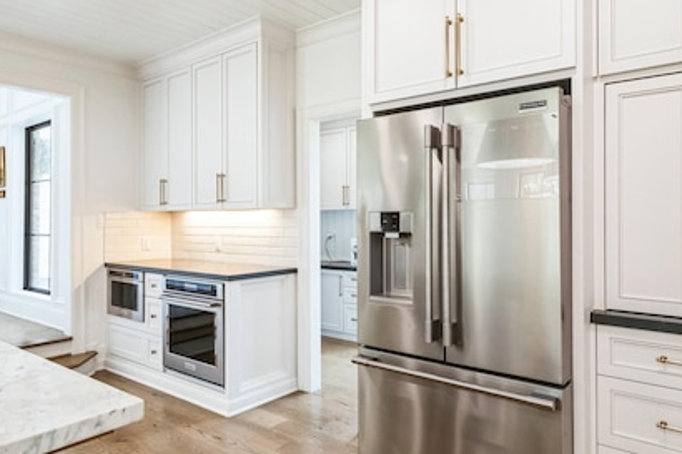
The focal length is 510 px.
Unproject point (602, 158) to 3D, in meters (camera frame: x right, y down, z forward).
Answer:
(1.05, -0.27, 2.03)

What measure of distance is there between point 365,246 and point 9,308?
4678mm

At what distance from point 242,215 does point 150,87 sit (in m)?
1.49

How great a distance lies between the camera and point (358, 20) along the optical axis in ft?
11.7

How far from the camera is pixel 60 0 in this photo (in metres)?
3.32

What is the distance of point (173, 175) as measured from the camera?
4.42 m

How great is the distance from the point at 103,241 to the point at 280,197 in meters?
1.82

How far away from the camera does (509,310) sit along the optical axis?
198 cm

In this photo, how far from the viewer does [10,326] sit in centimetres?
477

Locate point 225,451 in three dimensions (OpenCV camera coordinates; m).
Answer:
(-0.67, 1.31, 3.01)

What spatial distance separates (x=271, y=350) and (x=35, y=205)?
10.0 feet

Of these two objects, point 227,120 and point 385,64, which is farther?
point 227,120

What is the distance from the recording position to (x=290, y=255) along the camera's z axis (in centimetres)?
404

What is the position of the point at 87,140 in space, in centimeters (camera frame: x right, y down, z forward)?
(-218, -75, 443)

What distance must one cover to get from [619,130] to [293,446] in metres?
2.43

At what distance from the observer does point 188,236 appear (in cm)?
485

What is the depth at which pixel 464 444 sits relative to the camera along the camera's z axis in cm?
210

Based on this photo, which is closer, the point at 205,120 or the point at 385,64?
the point at 385,64

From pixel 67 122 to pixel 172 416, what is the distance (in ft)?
8.66

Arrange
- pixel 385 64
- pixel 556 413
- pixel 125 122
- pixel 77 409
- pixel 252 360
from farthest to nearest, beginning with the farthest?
pixel 125 122 > pixel 252 360 > pixel 385 64 > pixel 556 413 > pixel 77 409

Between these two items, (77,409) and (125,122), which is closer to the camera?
(77,409)

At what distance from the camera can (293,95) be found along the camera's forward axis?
399 cm

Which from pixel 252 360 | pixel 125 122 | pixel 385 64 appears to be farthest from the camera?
pixel 125 122
